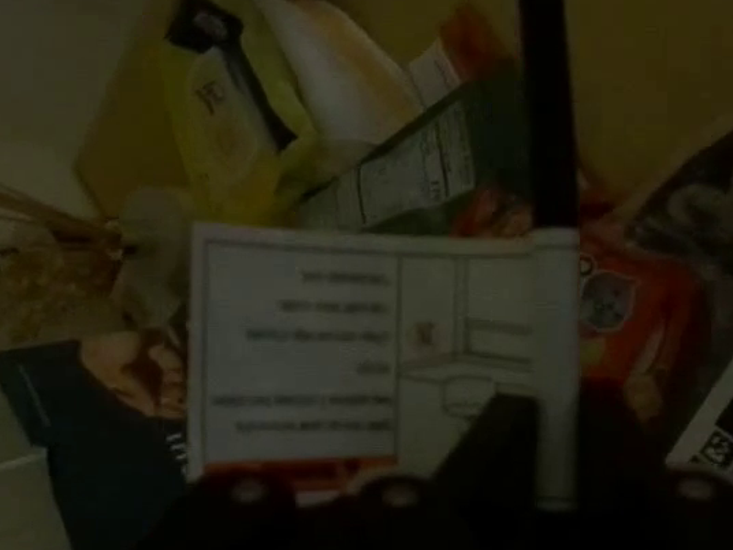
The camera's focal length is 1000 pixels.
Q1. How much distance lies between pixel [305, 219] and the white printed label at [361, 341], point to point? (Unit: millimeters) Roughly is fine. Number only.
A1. 542

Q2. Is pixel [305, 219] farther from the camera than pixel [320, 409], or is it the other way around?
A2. pixel [305, 219]

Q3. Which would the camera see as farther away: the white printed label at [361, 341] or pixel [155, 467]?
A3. pixel [155, 467]

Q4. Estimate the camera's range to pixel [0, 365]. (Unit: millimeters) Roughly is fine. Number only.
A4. 575

